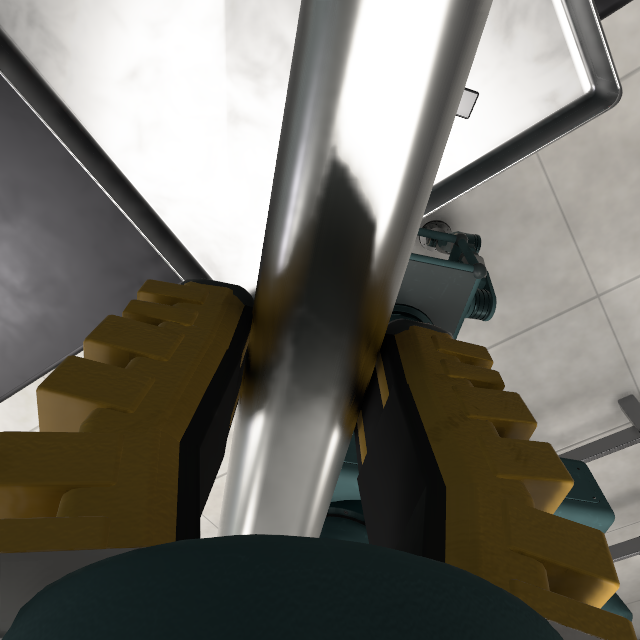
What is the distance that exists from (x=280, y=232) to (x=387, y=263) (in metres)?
0.021

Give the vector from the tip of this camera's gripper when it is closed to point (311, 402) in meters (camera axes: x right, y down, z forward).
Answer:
(0.001, 0.003, -0.005)

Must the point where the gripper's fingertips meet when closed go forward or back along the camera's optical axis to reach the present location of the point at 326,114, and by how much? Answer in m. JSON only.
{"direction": "back", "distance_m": 0.036}

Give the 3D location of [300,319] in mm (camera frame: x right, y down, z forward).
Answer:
(-4, 0, 101)

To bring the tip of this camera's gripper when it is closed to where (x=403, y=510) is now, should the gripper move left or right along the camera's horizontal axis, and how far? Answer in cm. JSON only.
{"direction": "right", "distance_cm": 1.7}

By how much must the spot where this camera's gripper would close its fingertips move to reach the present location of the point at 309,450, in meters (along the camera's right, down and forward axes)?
(0.001, 0.016, 0.002)

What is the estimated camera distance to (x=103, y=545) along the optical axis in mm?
57

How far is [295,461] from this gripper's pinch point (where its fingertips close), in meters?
0.020

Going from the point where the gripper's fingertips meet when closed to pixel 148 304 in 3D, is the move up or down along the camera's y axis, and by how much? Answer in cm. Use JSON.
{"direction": "up", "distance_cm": 1.8}

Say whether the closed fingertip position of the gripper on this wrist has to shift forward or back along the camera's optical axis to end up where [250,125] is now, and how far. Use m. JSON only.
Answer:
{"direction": "forward", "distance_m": 0.468}

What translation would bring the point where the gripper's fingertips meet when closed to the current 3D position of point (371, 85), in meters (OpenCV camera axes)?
(0.011, -0.051, -0.039)

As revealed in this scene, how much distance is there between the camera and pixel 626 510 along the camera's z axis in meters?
2.184

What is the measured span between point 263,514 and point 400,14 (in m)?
0.114

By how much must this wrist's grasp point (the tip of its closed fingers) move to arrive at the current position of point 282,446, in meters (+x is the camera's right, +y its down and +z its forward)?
(-0.006, 0.015, 0.002)

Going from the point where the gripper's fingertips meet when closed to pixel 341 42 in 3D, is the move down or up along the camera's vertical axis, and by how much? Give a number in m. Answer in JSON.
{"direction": "up", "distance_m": 0.057}

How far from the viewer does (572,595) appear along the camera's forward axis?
0.232ft

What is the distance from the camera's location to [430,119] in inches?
3.24

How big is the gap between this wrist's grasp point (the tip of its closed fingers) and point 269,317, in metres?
0.022

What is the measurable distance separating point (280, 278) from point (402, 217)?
26 mm

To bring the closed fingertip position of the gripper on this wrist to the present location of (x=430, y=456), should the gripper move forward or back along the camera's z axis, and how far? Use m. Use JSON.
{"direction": "back", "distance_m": 0.032}
